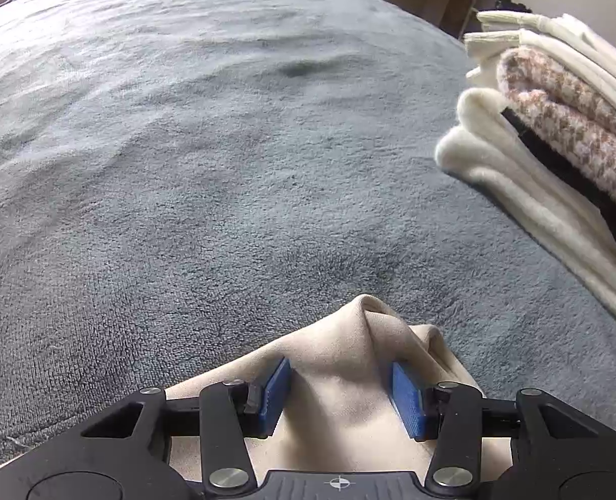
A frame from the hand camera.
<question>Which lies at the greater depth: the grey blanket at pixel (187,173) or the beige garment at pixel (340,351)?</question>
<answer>The grey blanket</answer>
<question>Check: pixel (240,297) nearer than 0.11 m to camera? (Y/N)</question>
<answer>N</answer>
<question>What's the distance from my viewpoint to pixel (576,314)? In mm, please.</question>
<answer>217 mm</answer>
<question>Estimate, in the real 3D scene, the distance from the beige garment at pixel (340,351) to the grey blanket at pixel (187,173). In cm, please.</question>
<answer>16.6 cm</answer>
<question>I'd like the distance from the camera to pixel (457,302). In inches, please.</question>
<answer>8.2 in</answer>
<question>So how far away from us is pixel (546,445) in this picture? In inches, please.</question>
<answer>2.3 in</answer>
